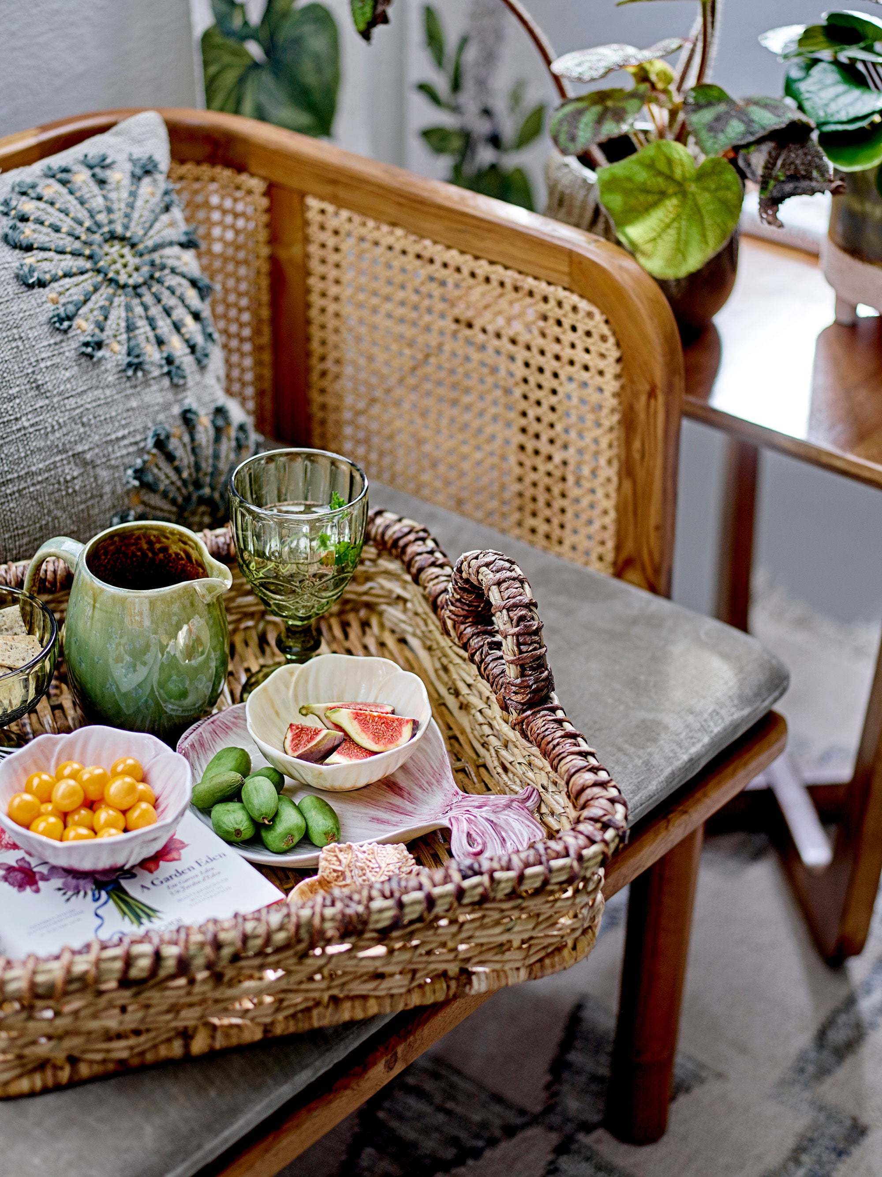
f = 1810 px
foreground pick, the green ceramic pitcher vs the grey seat cushion at 627,663	the green ceramic pitcher
the white scalloped bowl at 334,690 width estimate	12 cm
range to the pink veined plate at 383,799	121 cm
the green ceramic pitcher_width	15 cm
true width of the green glass goblet	9 cm
the green glass goblet estimated length	15 cm
